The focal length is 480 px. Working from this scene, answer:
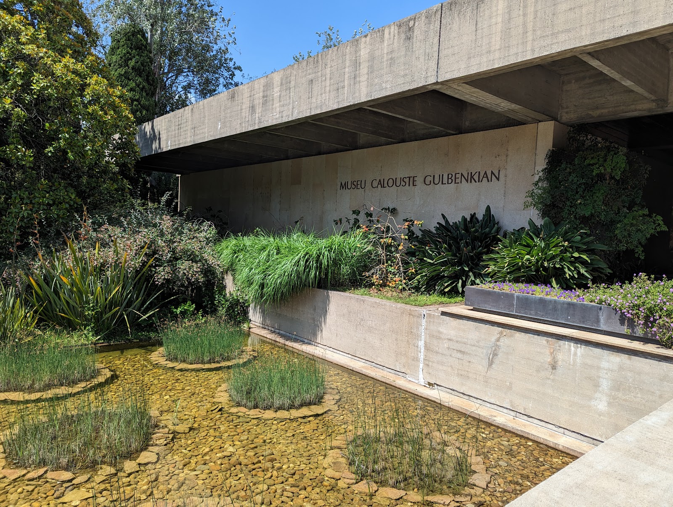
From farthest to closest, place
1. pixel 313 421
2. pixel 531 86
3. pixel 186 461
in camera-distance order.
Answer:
pixel 531 86 → pixel 313 421 → pixel 186 461

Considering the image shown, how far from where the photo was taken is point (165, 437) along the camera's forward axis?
3.81 m

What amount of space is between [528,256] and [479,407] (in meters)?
1.83

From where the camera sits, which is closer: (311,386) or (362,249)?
(311,386)

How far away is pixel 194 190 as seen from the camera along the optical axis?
1581 centimetres

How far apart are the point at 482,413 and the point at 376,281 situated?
2858 millimetres

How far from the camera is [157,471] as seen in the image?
3.29 metres

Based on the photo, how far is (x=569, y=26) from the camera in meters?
4.03

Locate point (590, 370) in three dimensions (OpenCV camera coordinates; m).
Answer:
(2.05, 0.95, 3.83)

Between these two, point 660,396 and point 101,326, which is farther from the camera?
point 101,326

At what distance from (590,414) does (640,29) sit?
303cm

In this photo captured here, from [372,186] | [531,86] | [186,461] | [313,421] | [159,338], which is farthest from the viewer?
[372,186]

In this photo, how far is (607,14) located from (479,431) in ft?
11.7

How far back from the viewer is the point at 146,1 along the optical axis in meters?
19.7

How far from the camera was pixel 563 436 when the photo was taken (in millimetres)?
3947

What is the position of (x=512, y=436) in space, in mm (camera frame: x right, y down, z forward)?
(1487, 1553, 4027)

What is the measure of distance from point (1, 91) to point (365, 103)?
5.60m

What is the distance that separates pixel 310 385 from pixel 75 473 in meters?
2.13

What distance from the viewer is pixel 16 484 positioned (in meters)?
3.07

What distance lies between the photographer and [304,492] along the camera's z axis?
310 cm

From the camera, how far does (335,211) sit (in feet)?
33.2

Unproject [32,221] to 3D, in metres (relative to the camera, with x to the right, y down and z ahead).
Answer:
(-4.91, -0.52, 7.68)

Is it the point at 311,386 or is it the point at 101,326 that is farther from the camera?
the point at 101,326
